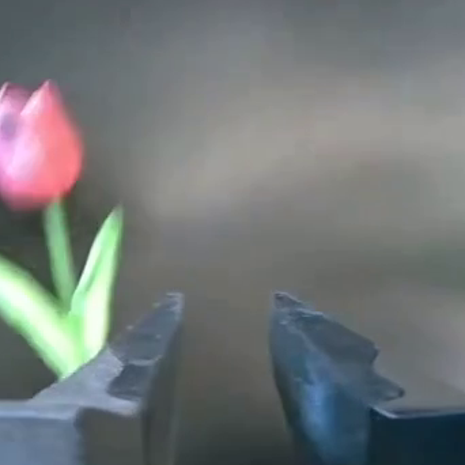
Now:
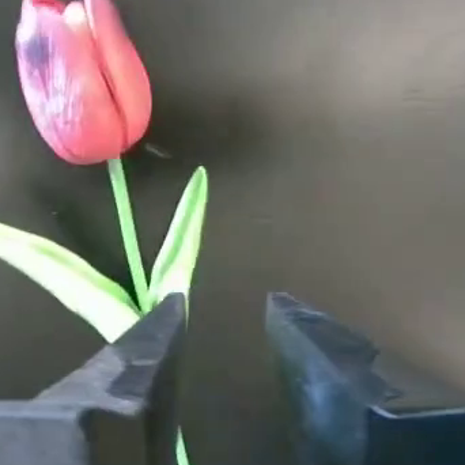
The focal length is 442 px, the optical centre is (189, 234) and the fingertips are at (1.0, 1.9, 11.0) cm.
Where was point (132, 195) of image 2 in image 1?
[67, 228]
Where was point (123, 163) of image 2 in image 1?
[60, 204]
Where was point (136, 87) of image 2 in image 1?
[77, 146]
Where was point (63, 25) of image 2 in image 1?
[28, 109]
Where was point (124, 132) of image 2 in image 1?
[65, 178]
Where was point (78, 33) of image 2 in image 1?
[38, 114]
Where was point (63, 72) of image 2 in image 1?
[29, 134]
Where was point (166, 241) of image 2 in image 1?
[86, 268]
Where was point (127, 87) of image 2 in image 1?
[68, 150]
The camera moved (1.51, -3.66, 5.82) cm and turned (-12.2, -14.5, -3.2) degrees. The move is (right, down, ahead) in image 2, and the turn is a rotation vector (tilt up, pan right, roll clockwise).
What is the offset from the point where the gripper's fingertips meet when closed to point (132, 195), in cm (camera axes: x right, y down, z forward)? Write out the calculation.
Match in image 1: (67, 228)
Lens distortion: small
Corrected for the turn = (67, 228) rotated by (12.2, 14.5, 3.2) degrees = (184, 130)
Parallax in y = 130 - 195 = -65 px
Pixels from centre = 130 - 234 = -104 px
Depth = (focal length * move down - pixels from centre * move ahead) / parallax = (442 * (-3.66) - (-104) * 5.82) / (-65) = (-1617.72 - (-605.28)) / (-65) = -1012.44 / (-65) = 15.6 cm
Right of the camera = (x - centre x) * depth / focal length = (132 - 189) * 15.6 / 442 = -2.0 cm
Down from the camera = (y - centre y) * depth / focal length = (195 - 234) * 15.6 / 442 = -1.4 cm
From the fingertips = (right, down, depth) - fingertips = (-2.0, -1.4, 15.6) - (1.0, 1.9, 11.0) = (-3.0, -3.3, 4.6) cm
Is that point where the fingertips would close? no
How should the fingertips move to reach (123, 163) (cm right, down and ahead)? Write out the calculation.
Match in image 1: (60, 204)
Lens distortion: small
Corrected for the turn = (60, 204) rotated by (12.2, 14.5, 3.2) degrees = (178, 105)
Parallax in y = 105 - 163 = -58 px
Pixels from centre = 105 - 234 = -129 px
Depth = (focal length * move down - pixels from centre * move ahead) / parallax = (442 * (-3.66) - (-129) * 5.82) / (-58) = (-1617.72 - (-750.78)) / (-58) = -866.94 / (-58) = 14.9 cm
Right of the camera = (x - centre x) * depth / focal length = (123 - 189) * 14.9 / 442 = -2.2 cm
Down from the camera = (y - centre y) * depth / focal length = (163 - 234) * 14.9 / 442 = -2.4 cm
From the fingertips = (right, down, depth) - fingertips = (-2.2, -2.4, 14.9) - (1.0, 1.9, 11.0) = (-3.2, -4.3, 3.9) cm
Is that point where the fingertips would close? no
